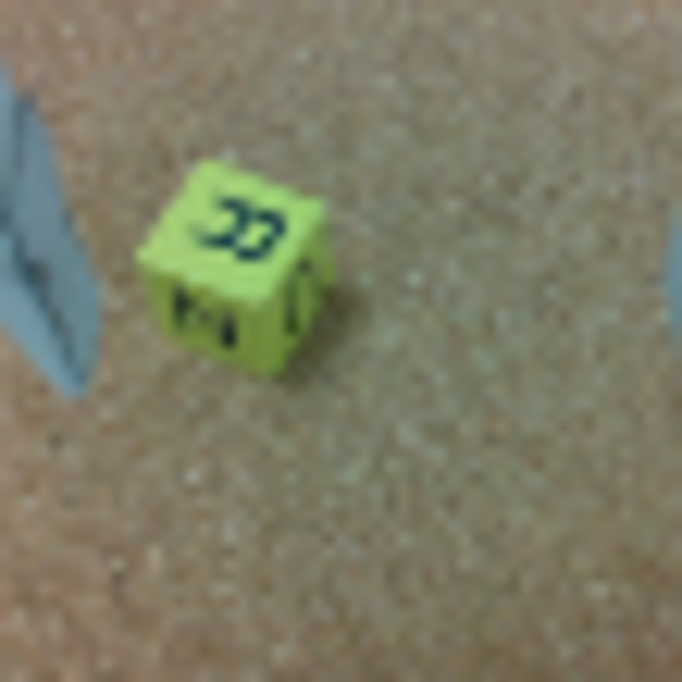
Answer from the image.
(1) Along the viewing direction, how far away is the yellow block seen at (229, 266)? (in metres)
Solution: The yellow block seen at (229, 266) appears at a camera distance of 0.311 metres.
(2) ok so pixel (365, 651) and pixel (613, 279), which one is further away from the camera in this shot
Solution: Between pixel (365, 651) and pixel (613, 279), the one lying at greater depth is pixel (613, 279).
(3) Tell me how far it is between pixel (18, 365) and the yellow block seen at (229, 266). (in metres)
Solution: Pixel (18, 365) and the yellow block seen at (229, 266) sit about 0.068 metres from each other.
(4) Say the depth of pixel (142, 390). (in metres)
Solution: From the viewpoint of this photo, pixel (142, 390) is 0.336 metres away.
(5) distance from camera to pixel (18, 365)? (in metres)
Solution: In camera coordinates, pixel (18, 365) has a depth of 0.342 metres.
